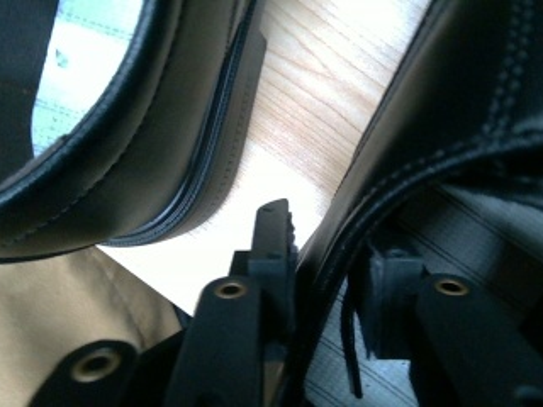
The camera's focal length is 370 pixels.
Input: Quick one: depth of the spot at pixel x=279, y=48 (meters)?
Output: 0.15 meters
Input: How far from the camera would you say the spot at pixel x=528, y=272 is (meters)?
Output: 0.14 meters
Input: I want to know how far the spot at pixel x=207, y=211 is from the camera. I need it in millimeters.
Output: 156 millimeters
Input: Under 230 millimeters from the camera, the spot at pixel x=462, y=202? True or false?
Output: True
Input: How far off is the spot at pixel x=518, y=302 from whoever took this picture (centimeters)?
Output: 14 centimeters
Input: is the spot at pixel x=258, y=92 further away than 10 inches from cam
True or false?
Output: False
